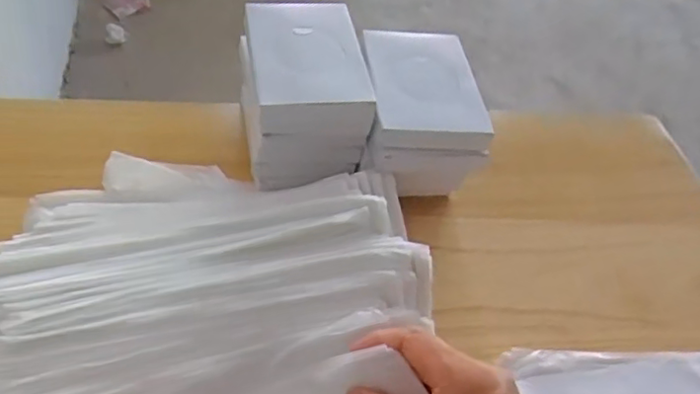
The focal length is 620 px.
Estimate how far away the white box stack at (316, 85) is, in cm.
50.4
